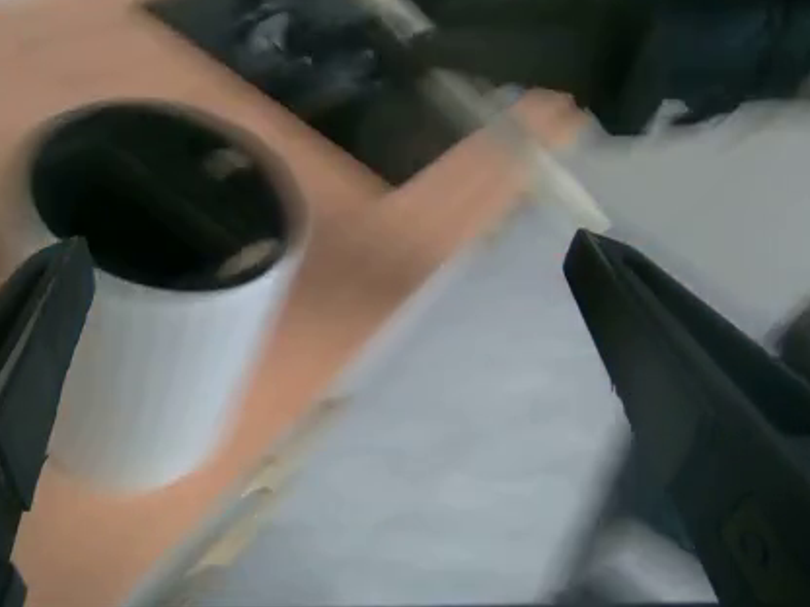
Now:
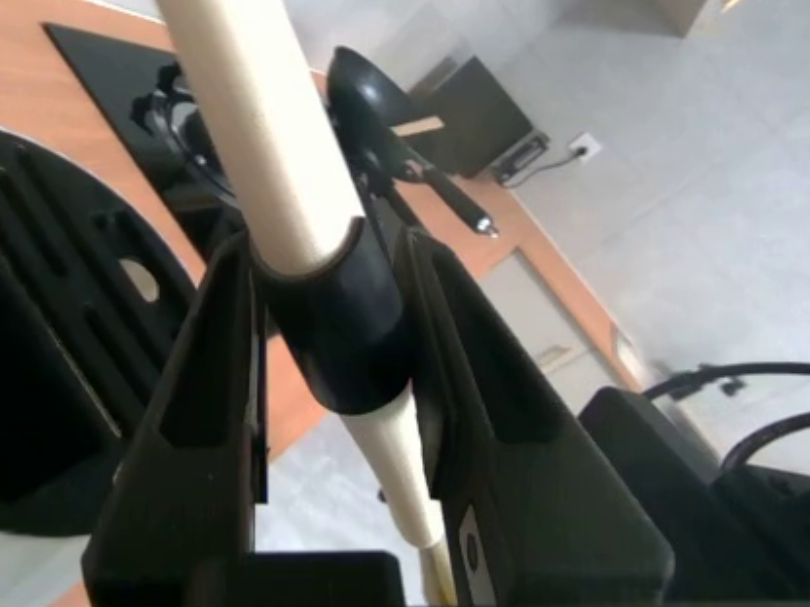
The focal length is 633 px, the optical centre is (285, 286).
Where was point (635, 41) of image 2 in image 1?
out of view
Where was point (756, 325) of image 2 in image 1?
out of view
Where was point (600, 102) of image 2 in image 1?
out of view
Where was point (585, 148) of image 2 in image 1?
out of view
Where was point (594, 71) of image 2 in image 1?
out of view
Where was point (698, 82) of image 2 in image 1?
out of view
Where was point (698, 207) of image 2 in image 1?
out of view
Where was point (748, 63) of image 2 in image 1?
out of view
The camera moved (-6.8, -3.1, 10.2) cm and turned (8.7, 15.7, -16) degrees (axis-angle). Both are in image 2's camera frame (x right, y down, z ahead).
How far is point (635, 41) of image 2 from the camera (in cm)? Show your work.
In image 1: out of view, so can't triangulate
Depth by eye ~ 181.9 cm
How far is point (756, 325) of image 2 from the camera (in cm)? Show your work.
In image 1: out of view, so can't triangulate
Depth by eye ~ 180.7 cm
